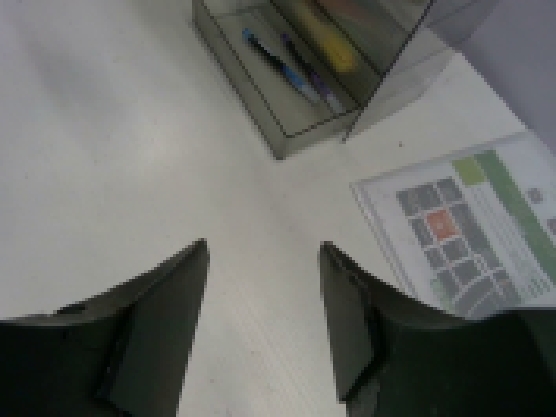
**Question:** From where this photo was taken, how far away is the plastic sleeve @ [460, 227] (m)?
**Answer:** The z-distance from the camera to the plastic sleeve @ [460, 227] is 0.411 metres.

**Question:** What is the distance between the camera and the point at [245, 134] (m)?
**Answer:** The camera's distance to the point at [245, 134] comes out to 0.407 metres.

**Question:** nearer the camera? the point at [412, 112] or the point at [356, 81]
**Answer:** When the point at [412, 112] and the point at [356, 81] are compared by distance to the camera, the closer is the point at [356, 81].

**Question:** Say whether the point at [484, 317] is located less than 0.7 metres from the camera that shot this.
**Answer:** yes

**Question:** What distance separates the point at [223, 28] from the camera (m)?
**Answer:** From the lens, the point at [223, 28] is about 0.467 metres away.

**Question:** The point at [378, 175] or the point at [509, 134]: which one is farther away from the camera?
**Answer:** Of the two, the point at [378, 175] and the point at [509, 134], the farther is the point at [509, 134].

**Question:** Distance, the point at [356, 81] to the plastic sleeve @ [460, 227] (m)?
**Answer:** Taking depth into account, the point at [356, 81] and the plastic sleeve @ [460, 227] are 0.215 metres apart.

